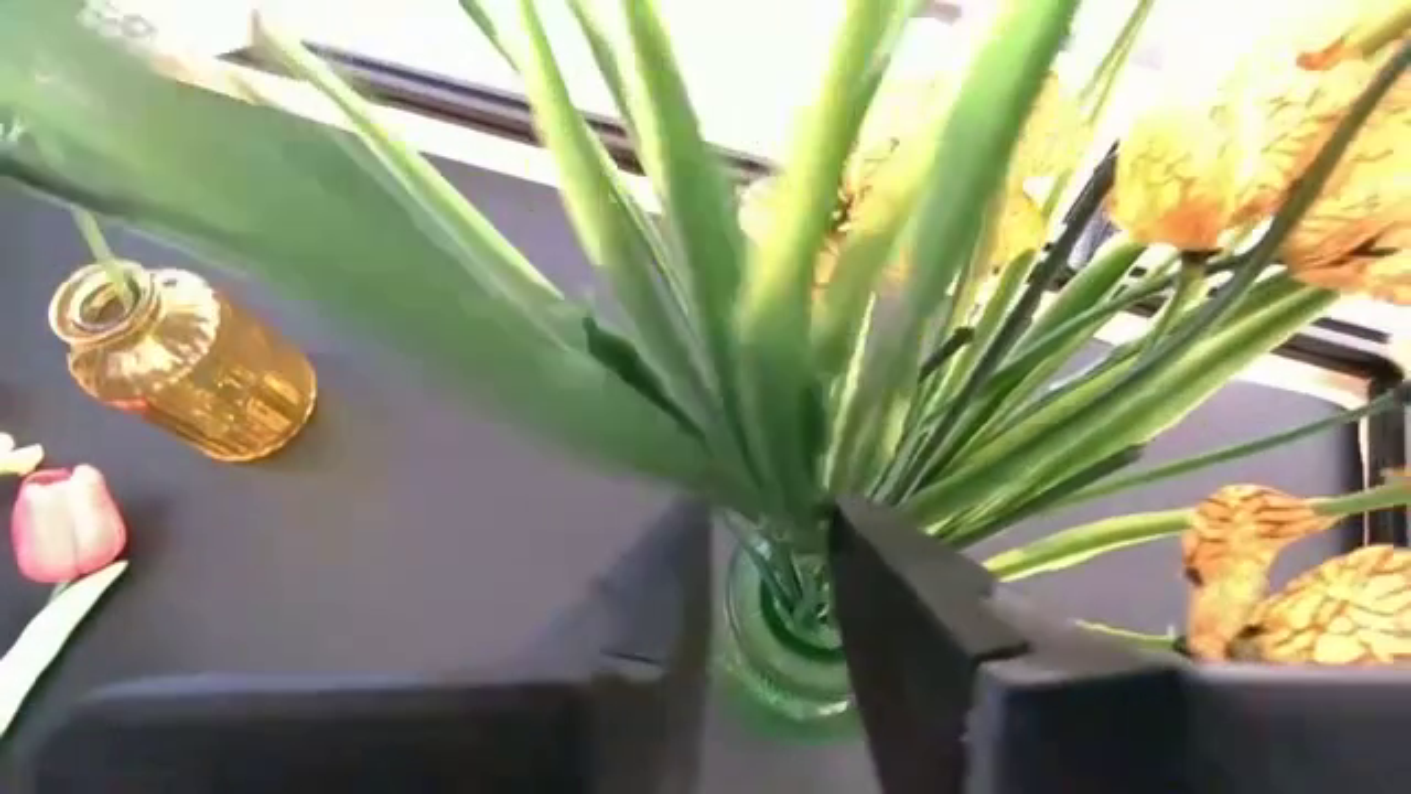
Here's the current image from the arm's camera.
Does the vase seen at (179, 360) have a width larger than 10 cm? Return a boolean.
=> False
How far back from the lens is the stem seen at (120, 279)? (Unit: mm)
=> Approximately 262 mm.
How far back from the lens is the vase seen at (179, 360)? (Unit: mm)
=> Approximately 277 mm.
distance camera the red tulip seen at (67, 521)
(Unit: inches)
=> Approximately 11.8 in.
